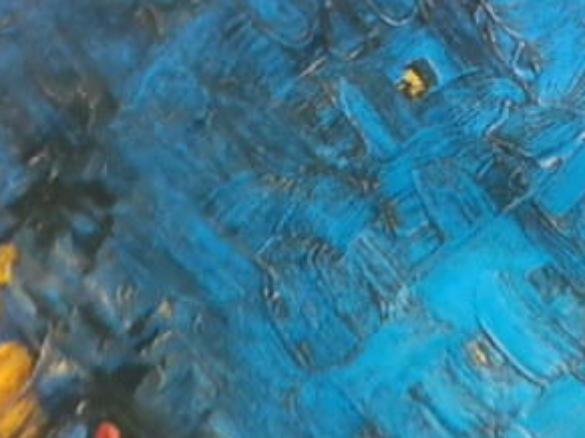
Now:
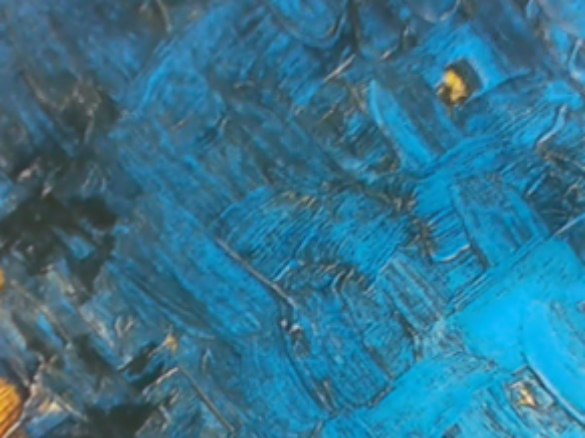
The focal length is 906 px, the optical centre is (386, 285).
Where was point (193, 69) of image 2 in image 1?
[183, 67]
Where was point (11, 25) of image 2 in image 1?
[20, 28]
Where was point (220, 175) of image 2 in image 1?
[207, 161]
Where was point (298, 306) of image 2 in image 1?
[278, 276]
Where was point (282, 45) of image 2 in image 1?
[262, 46]
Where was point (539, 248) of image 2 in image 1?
[489, 224]
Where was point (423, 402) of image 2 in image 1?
[389, 361]
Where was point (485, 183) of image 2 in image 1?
[441, 167]
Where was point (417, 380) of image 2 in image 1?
[383, 341]
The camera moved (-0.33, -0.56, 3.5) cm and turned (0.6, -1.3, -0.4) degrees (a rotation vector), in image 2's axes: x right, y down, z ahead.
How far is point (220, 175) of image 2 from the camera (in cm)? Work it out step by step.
Same point in image 1: (207, 161)
Lens distortion: small
Without the rotation = (207, 161) rotated by (-0.6, 1.3, 0.4) degrees = (229, 170)
Shift in x = 229 - 220 = 9 px, too small to triangulate
Depth by eye ≈ 24.9 cm
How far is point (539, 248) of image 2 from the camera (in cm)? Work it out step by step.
Same point in image 1: (489, 224)
Lens distortion: small
Without the rotation = (489, 224) rotated by (-0.6, 1.3, 0.4) degrees = (510, 234)
Shift in x = 510 - 539 = -29 px
Pixels from centre = 510 - 386 = 124 px
Depth = (focal length × move right - pixels from centre × move ahead) / shift = (906 × (-0.33) - 124 × 3.5) / (-29) = (-298.98 - 434) / (-29) = -732.98 / (-29) = 25.3 cm
